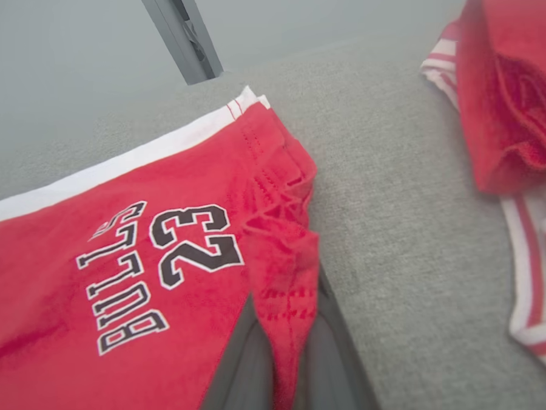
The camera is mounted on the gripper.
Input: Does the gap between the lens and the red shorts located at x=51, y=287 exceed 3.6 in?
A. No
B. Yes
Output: B. Yes
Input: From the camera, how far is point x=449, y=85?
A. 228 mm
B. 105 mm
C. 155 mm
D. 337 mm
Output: C. 155 mm
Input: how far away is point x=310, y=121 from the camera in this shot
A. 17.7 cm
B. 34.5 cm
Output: A. 17.7 cm
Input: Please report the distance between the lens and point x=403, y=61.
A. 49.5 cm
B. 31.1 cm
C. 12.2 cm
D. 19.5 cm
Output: D. 19.5 cm
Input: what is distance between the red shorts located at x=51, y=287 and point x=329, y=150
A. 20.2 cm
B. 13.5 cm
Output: B. 13.5 cm
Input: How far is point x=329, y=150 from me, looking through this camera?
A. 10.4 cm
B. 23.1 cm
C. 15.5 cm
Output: C. 15.5 cm
